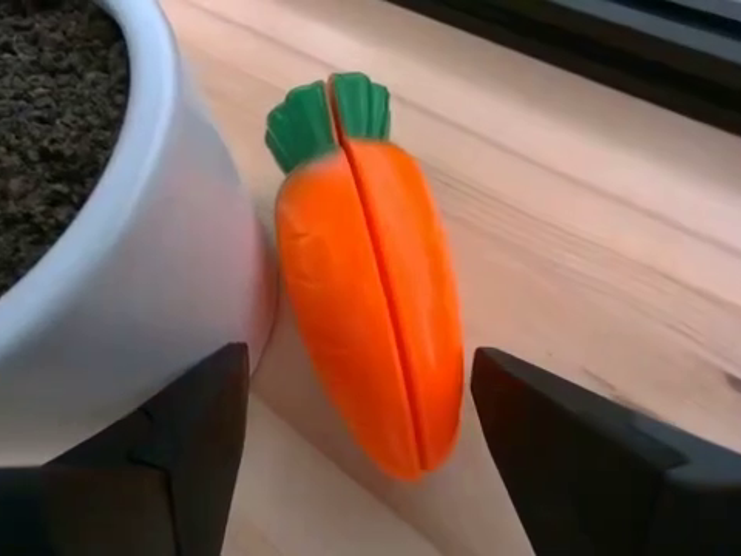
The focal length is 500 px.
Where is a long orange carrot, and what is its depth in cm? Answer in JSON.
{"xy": [360, 237], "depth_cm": 9.8}
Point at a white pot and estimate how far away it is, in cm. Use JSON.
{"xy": [147, 291], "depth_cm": 7.1}
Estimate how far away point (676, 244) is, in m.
0.13
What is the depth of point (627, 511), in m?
0.06
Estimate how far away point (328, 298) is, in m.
0.10
